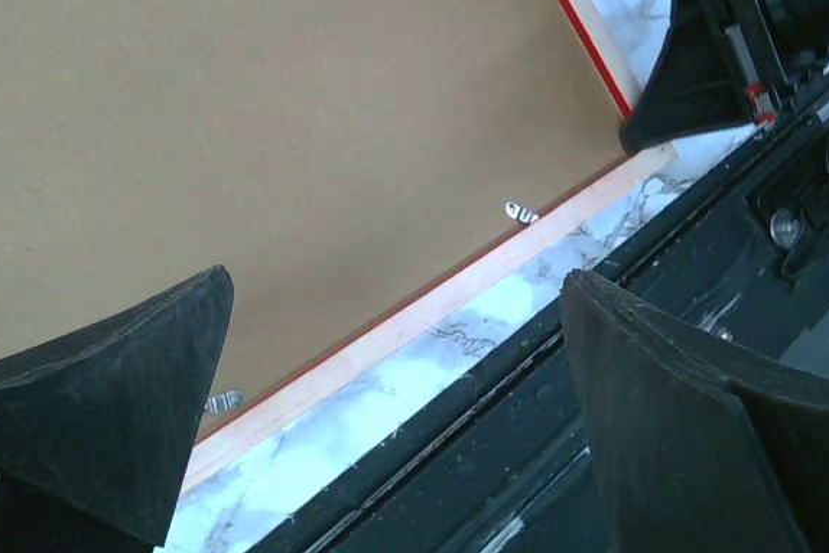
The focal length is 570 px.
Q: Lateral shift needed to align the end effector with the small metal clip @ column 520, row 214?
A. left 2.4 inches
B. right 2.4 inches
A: B. right 2.4 inches
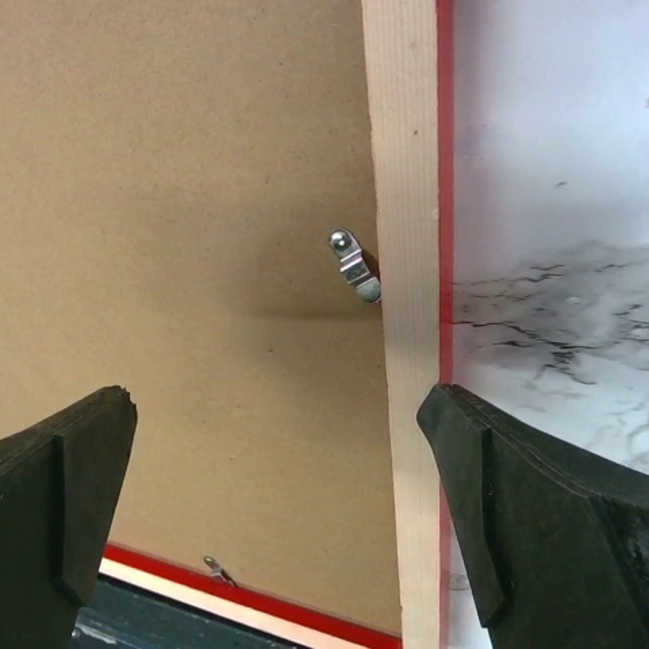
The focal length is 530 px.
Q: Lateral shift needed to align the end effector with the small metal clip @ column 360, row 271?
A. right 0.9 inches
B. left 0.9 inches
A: A. right 0.9 inches
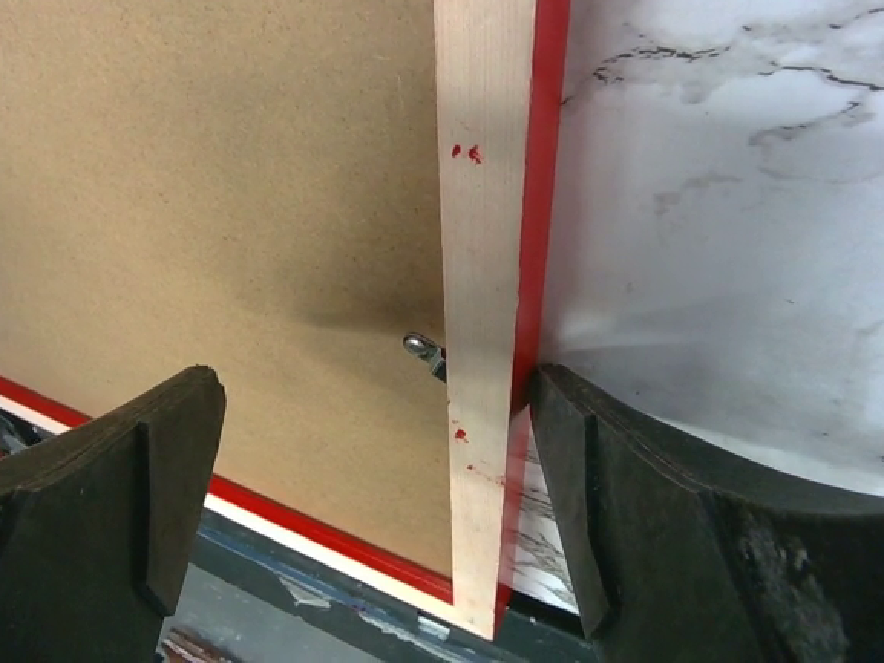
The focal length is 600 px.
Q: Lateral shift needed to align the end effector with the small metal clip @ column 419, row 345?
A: right 0.4 inches
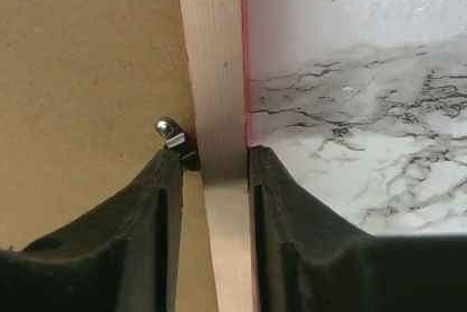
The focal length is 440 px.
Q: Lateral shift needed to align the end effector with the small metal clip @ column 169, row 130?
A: left 0.7 inches
